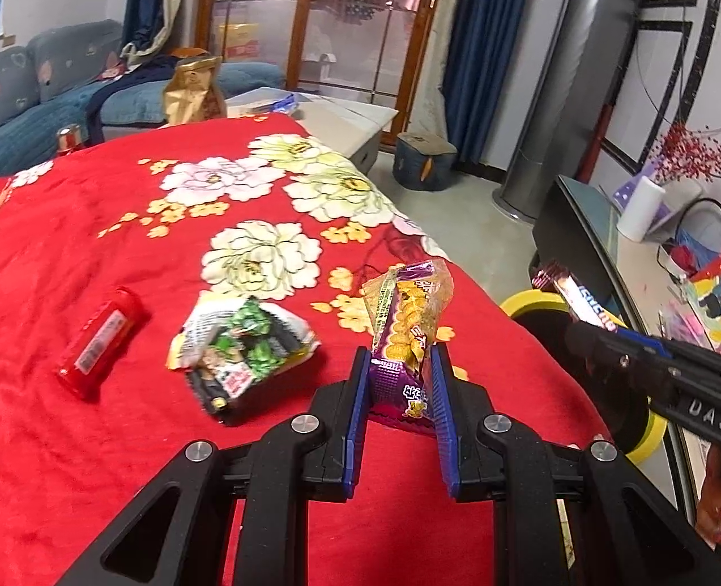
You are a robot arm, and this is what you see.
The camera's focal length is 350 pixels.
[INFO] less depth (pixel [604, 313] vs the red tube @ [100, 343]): pixel [604, 313]
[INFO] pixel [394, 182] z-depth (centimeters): 182.6
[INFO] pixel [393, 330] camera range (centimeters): 12.0
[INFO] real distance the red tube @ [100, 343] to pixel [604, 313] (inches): 12.9
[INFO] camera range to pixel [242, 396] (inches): 7.6
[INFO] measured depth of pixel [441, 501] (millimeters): 176
